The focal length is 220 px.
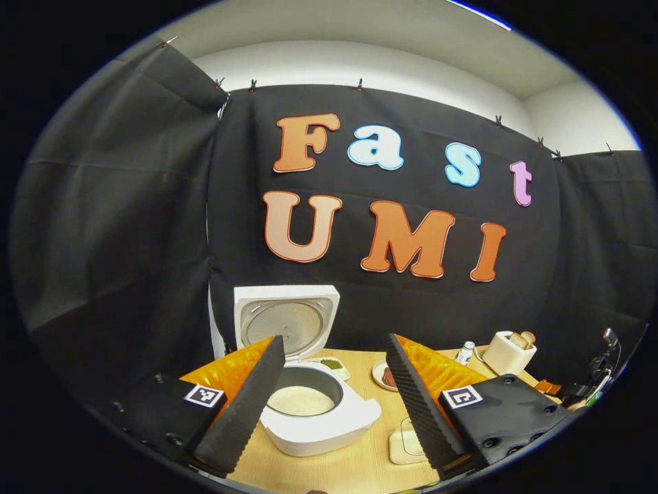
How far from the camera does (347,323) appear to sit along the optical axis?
0.91 metres

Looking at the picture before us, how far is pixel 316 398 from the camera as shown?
0.48 m

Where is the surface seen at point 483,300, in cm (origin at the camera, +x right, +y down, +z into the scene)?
(74.9, 29.3, 84.5)

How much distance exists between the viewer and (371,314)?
2.943ft

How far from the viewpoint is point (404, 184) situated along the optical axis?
0.82 meters

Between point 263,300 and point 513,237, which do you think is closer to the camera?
point 263,300

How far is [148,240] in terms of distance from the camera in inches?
21.59

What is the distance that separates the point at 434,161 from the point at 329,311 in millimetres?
800

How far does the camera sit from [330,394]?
0.47 m

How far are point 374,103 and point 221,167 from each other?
30.33 inches

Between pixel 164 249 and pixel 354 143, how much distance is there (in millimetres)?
876

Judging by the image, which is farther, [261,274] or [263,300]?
[261,274]

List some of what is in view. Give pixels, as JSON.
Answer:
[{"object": "white rice cooker", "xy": [335, 421]}]

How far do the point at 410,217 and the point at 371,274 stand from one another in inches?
12.02

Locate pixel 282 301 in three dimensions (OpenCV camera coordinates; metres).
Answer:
(-0.098, 0.128, 0.436)

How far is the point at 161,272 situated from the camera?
2.031 ft

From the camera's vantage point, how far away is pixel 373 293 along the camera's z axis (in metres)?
0.89
